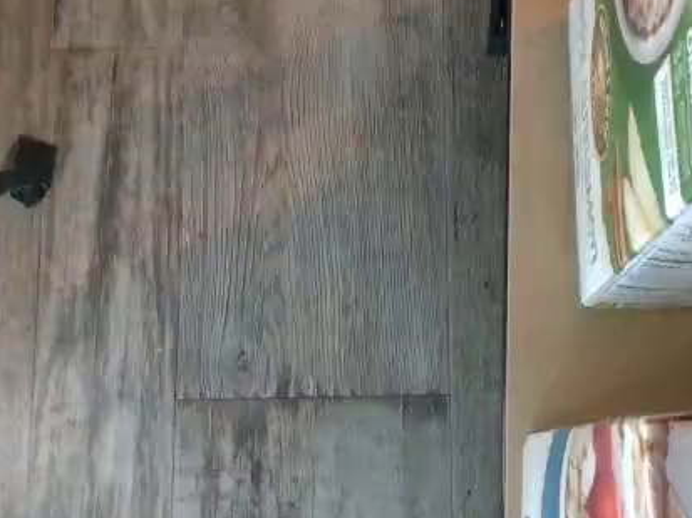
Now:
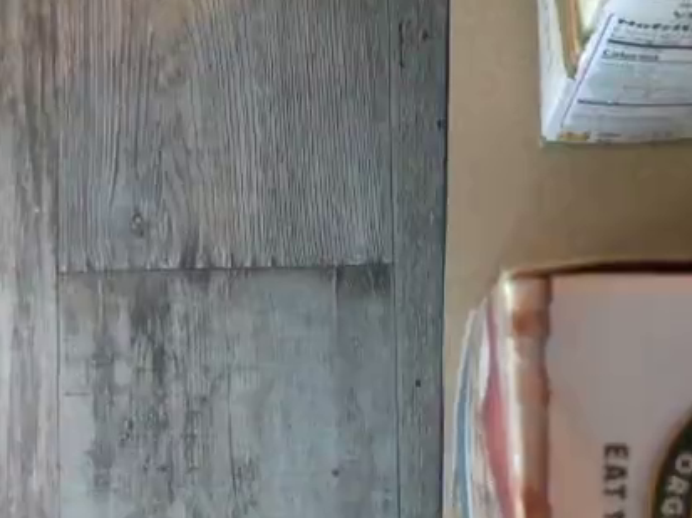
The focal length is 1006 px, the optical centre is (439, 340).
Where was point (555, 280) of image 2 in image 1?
[670, 424]
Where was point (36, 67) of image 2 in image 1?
[162, 236]
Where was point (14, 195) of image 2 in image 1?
[140, 337]
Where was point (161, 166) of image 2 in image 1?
[262, 315]
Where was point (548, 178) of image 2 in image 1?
[586, 334]
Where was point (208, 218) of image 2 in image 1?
[299, 357]
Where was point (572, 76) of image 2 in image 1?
[616, 272]
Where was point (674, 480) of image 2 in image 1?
out of view
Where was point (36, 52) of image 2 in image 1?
[162, 224]
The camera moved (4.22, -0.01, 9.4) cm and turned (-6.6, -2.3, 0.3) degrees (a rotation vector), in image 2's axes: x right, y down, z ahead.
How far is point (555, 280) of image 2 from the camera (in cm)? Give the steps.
In image 1: (670, 424)
Lens distortion: small
With the camera's turn undone = (670, 424) rotated by (6.6, 2.3, -0.3) degrees = (712, 307)
Shift in x = 712 − 555 = 157 px
Pixels from centre = 712 − 439 = 273 px
Depth = (focal length × move right − pixels from centre × move ahead) ÷ shift = (1006 × 4.22 − 273 × 9.4) ÷ 157 = (4245.32 − 2566.2) ÷ 157 = 1679.12 ÷ 157 = 10.7 cm
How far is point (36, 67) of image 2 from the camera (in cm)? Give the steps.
In image 1: (162, 236)
Lens distortion: small
With the camera's turn undone = (162, 236) rotated by (6.6, 2.3, -0.3) degrees = (199, 120)
Shift in x = 199 − 36 = 163 px
Pixels from centre = 199 − 439 = -240 px
Depth = (focal length × move right − pixels from centre × move ahead) ÷ shift = (1006 × 4.22 − (-240) × 9.4) ÷ 163 = (4245.32 − (-2256)) ÷ 163 = 6501.32 ÷ 163 = 39.9 cm
